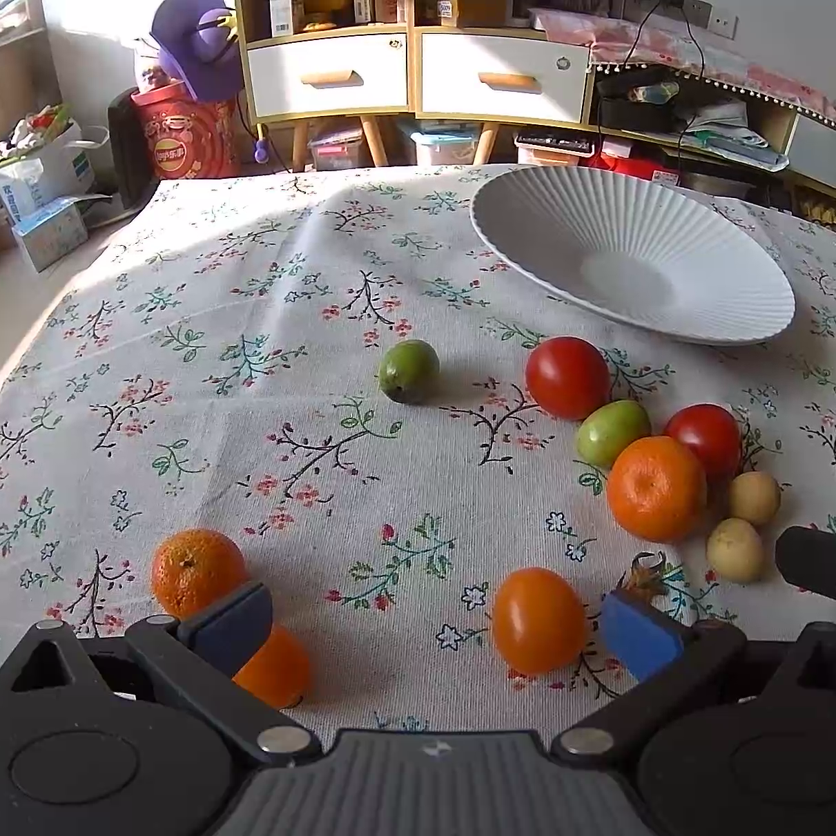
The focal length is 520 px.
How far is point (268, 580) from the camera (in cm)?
18.8
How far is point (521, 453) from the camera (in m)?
0.222
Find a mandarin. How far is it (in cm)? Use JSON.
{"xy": [197, 571], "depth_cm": 16.0}
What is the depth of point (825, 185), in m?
0.881
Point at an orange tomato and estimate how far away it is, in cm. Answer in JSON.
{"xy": [539, 620], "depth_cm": 15.5}
